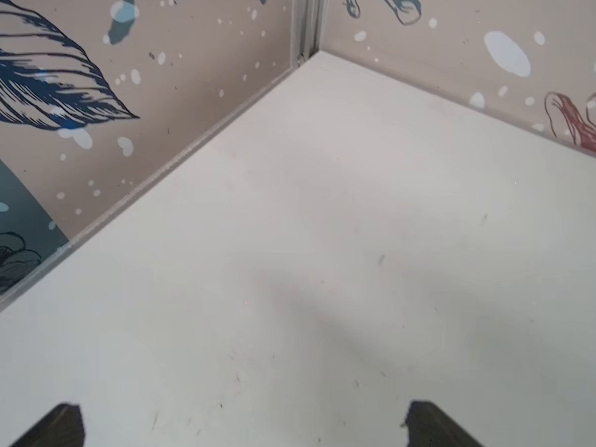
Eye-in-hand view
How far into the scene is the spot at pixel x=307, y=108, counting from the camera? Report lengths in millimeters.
449
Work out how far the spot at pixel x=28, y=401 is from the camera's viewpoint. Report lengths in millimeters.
234
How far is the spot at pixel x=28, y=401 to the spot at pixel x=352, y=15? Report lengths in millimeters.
579
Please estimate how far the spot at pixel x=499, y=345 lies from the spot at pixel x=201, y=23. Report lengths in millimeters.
424
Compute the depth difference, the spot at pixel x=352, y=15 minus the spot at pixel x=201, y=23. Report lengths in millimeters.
127
